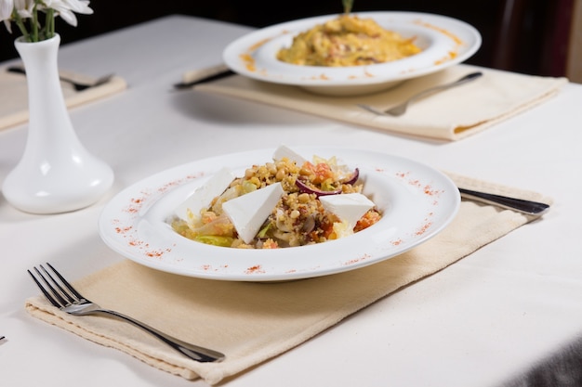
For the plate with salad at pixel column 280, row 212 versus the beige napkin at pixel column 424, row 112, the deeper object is the beige napkin.
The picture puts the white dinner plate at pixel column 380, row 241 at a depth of 0.946 m.
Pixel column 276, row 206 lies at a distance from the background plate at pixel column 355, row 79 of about 0.382 m.
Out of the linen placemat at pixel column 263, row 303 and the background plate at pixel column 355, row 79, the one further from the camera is the background plate.
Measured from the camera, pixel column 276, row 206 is 0.996 m away.
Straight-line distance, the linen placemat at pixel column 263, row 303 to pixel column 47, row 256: 0.232 m.
